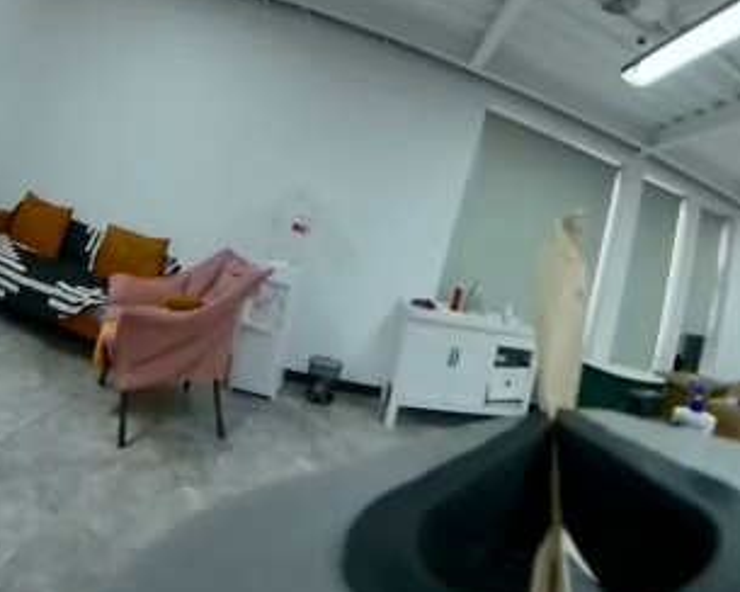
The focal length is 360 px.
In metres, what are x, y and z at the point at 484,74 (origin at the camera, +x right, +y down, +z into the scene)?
(0.755, -1.704, 2.419)

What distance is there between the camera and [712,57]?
126.8 centimetres

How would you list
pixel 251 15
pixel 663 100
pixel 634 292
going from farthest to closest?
pixel 634 292
pixel 251 15
pixel 663 100

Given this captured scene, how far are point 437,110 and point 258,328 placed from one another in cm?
196.4

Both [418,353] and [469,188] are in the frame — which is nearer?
[418,353]

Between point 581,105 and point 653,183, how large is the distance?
4.172 feet

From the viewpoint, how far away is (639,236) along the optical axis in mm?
2860

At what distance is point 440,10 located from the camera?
2144 mm

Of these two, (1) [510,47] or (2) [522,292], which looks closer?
(1) [510,47]

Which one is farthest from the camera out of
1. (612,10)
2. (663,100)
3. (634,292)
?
(634,292)

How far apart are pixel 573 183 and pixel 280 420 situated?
2870 millimetres

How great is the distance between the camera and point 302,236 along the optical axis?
8.093 ft

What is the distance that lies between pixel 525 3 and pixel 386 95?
1238mm

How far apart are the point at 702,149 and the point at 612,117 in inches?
41.91

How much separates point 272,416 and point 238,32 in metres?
2.588

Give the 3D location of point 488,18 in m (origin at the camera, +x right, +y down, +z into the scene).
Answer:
(0.651, -1.893, 1.999)

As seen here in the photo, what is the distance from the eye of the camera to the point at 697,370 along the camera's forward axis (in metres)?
3.032

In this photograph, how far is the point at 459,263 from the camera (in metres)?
2.788

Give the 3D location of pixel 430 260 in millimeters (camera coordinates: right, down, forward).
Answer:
(429, -253, 2703)

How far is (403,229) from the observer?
267.2 centimetres

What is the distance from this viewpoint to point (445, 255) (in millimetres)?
2709

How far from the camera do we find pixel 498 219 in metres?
2.764
